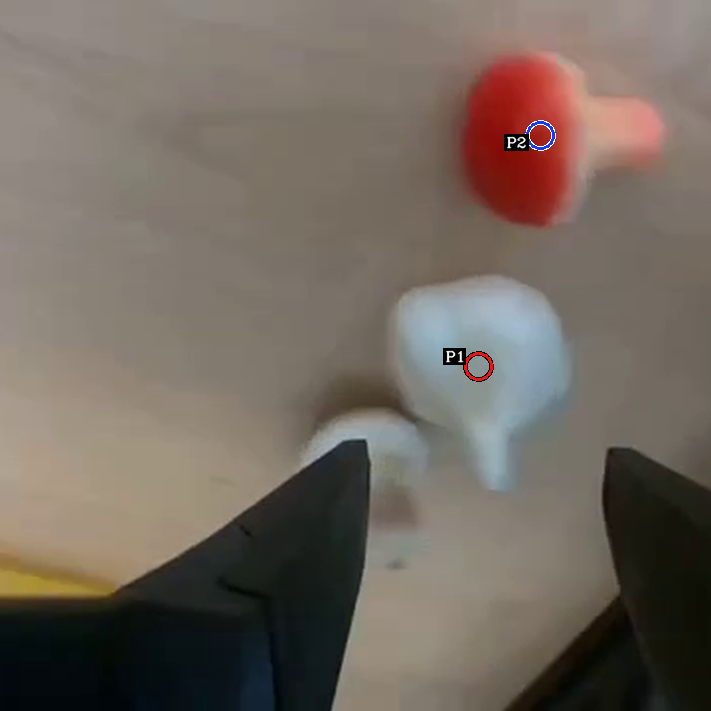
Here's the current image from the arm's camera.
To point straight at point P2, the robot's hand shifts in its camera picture up.
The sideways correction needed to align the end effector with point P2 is 0.2 inches right.
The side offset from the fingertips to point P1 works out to 0.1 inches left.
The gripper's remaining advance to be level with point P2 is 0.3 inches.
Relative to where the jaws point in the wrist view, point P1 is 0.5 inches up.
